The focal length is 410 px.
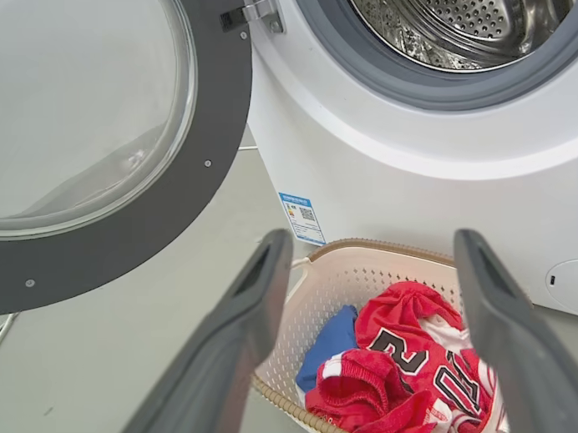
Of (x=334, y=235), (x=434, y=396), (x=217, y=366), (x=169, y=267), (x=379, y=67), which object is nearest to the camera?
(x=217, y=366)

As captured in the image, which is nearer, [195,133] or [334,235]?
[195,133]

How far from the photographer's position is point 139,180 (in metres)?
0.48

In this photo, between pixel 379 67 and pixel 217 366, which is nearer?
pixel 217 366

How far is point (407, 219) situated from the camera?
56.2 cm

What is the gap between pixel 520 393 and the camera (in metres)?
0.07

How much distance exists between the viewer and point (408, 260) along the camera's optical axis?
1.709ft

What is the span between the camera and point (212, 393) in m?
0.07

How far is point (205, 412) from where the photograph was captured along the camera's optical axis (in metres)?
0.07

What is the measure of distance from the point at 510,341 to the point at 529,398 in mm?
11

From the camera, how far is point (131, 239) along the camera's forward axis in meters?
0.48

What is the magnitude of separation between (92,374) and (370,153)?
590 mm

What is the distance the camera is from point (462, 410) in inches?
16.10

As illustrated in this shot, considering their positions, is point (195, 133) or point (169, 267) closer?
point (195, 133)

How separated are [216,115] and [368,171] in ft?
0.66

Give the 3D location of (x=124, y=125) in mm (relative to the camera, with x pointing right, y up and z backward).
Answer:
(-168, 95, -464)

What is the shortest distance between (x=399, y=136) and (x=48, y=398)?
697 millimetres

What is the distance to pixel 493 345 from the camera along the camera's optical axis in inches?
3.12

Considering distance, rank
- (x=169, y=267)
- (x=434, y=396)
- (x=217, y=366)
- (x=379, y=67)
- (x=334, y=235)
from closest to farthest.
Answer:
1. (x=217, y=366)
2. (x=434, y=396)
3. (x=379, y=67)
4. (x=334, y=235)
5. (x=169, y=267)

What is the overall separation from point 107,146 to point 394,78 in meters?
0.32

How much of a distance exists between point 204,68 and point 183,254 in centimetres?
52.7

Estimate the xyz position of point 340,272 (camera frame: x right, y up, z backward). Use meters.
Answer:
(0.072, -0.079, -0.584)

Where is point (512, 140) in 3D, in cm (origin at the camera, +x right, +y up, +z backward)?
(23.8, 8.3, -40.9)
